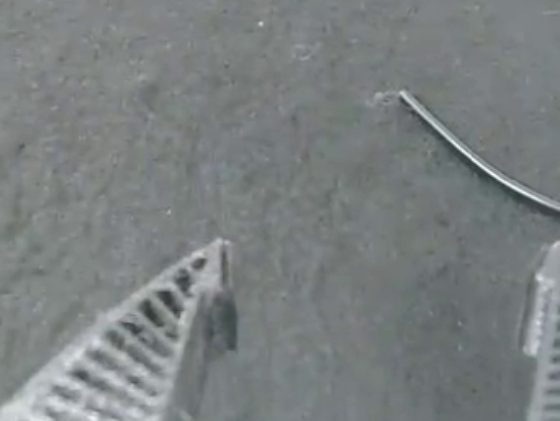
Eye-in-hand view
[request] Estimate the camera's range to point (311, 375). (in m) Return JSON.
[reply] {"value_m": 0.187}
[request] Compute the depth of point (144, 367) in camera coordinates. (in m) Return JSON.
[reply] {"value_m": 0.104}
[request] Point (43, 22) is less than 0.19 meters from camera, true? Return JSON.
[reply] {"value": false}
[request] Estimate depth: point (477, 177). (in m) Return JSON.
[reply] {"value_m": 0.206}
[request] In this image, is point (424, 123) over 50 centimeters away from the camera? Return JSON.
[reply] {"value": false}
